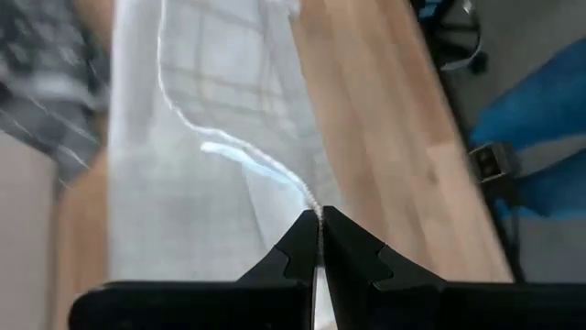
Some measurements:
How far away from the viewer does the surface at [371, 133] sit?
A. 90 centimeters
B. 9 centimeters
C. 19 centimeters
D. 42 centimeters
D

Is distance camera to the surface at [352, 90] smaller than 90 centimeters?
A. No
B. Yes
B

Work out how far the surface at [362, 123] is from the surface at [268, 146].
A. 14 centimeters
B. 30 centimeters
A

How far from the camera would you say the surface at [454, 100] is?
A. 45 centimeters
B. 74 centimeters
A

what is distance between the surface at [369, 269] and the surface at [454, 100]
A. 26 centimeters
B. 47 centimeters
B

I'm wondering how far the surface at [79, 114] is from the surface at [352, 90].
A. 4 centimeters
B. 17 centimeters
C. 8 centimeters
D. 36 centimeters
D

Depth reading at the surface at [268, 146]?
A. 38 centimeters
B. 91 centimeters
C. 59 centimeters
A

